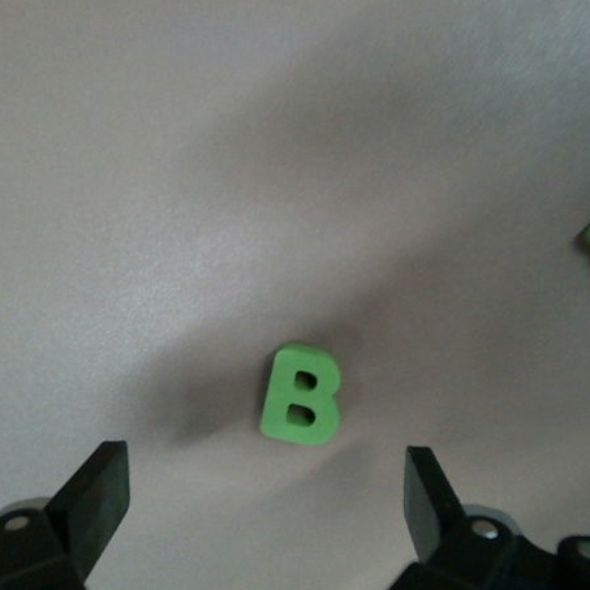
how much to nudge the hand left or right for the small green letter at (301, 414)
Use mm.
Roughly 11 millimeters right for the small green letter at (301, 414).
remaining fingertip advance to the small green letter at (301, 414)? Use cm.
0.8 centimeters from the fingertips.
